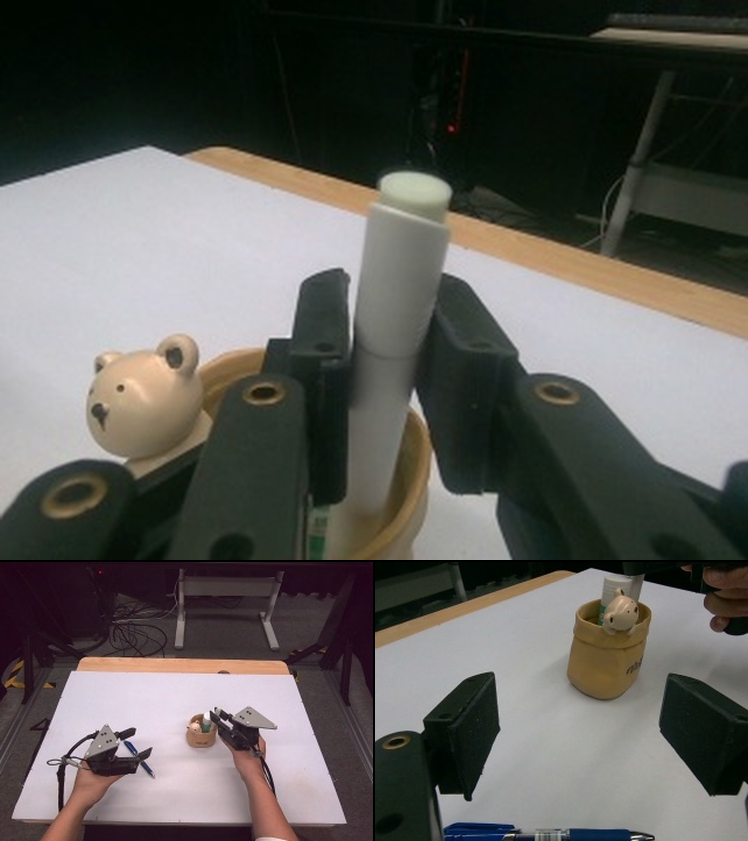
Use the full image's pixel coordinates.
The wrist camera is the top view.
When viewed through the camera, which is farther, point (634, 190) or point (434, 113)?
point (434, 113)

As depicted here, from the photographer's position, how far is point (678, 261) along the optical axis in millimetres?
1799

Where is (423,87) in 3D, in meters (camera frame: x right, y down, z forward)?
(0.184, -0.727, 1.935)

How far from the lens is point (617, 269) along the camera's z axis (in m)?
0.414

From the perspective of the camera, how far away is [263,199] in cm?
45.4

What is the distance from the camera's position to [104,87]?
3.416ft

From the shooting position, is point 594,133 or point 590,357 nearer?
point 590,357

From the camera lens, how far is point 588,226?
1761mm

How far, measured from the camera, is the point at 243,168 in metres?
0.568

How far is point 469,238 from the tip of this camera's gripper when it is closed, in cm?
34.6

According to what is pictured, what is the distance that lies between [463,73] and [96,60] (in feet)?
4.383

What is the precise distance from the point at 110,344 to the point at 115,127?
1.005 m

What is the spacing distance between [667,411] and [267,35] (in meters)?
1.323

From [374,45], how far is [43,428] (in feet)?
4.564

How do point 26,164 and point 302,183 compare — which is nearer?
point 302,183

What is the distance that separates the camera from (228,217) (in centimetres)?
41.6

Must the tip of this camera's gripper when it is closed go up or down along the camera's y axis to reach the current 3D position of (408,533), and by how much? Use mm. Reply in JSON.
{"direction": "down", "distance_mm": 39}

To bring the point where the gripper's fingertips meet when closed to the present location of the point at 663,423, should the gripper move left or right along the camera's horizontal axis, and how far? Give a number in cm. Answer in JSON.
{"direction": "right", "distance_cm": 13.7}

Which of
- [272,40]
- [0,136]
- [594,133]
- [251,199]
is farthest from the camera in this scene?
[594,133]

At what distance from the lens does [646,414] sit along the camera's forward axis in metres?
0.256

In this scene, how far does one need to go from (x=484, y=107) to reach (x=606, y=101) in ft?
1.575

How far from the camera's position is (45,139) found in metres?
0.963

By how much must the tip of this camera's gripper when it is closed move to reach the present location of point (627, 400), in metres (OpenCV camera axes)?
(0.127, 0.051, 0.151)

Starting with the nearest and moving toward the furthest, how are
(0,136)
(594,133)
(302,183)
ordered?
(302,183) → (0,136) → (594,133)

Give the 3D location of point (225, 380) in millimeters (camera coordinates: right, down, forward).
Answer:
(-46, 32, 154)

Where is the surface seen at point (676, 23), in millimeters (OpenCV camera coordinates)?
(674, -574, 1199)

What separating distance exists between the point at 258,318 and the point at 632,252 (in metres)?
1.826
